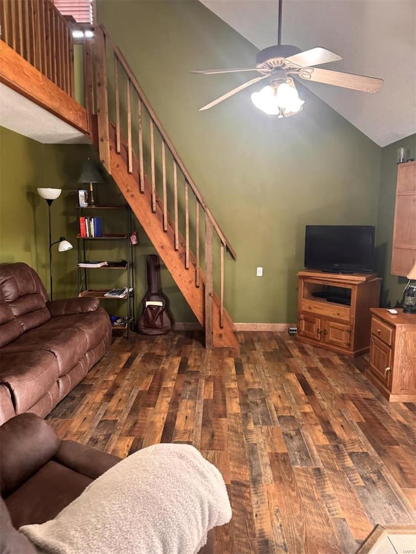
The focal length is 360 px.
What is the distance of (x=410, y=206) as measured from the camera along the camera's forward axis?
3.36 m

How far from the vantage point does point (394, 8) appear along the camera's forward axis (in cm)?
256

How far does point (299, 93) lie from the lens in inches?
170

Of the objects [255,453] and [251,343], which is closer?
[255,453]

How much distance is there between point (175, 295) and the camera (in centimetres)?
472

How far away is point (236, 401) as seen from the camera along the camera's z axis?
2.91 metres

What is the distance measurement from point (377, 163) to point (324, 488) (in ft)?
12.5

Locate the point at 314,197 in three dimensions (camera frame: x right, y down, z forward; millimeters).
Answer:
(1338, -1007, 4527)

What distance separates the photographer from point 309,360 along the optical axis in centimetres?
376

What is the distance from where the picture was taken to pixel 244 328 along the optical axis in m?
4.75

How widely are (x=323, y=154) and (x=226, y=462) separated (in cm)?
372

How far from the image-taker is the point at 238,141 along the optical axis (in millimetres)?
4453

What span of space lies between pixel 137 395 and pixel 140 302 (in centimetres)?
191

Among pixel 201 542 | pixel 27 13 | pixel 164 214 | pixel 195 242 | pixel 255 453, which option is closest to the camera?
pixel 201 542

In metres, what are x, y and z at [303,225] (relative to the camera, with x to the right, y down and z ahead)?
(1.22, -0.66, 4.59)

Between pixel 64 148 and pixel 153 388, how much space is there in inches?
128

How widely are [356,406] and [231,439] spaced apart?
1110 millimetres

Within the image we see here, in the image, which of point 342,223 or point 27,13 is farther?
point 342,223

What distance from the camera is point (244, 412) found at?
2727 millimetres

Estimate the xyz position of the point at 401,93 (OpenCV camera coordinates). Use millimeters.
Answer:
(1736, -1651, 3227)

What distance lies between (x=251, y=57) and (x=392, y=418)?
13.5ft

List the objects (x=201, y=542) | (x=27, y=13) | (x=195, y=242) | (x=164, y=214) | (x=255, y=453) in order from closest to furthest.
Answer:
1. (x=201, y=542)
2. (x=255, y=453)
3. (x=27, y=13)
4. (x=164, y=214)
5. (x=195, y=242)

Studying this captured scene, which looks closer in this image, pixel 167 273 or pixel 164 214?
pixel 164 214
